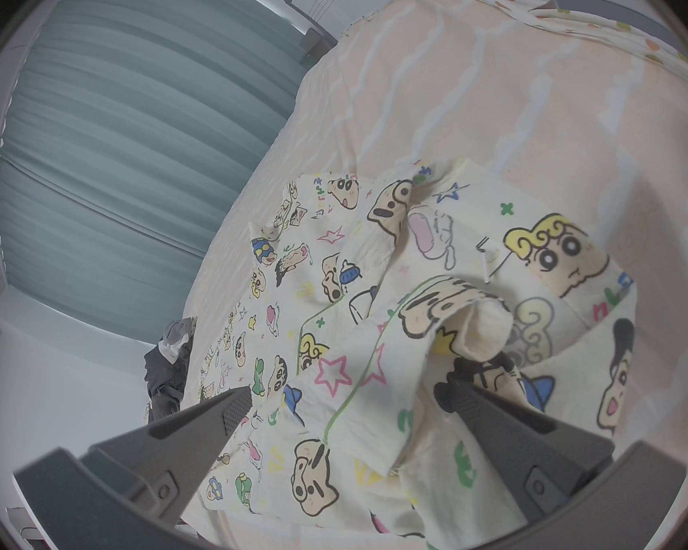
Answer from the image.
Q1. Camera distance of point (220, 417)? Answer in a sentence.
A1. It's 6.1cm away.

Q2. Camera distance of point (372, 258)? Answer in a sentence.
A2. It's 14.9cm away.

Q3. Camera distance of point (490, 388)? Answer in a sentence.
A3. It's 6.9cm away.

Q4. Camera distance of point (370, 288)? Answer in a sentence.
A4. It's 14.7cm away.

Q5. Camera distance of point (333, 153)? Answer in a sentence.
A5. It's 28.3cm away.

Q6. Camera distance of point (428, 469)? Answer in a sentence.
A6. It's 6.9cm away.

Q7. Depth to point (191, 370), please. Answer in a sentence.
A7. It's roughly 58.1cm from the lens.

